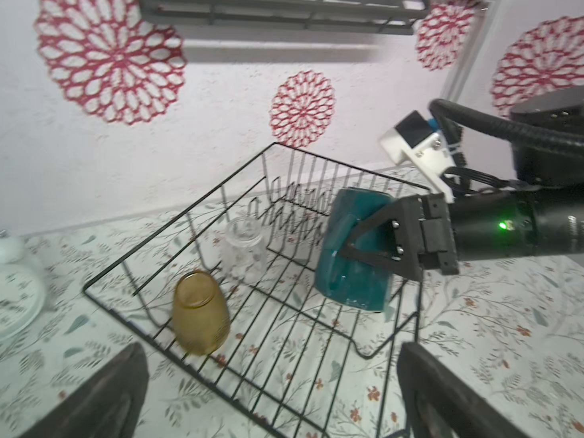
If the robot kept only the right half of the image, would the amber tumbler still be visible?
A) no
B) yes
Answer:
A)
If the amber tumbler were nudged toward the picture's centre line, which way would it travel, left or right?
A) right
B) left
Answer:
A)
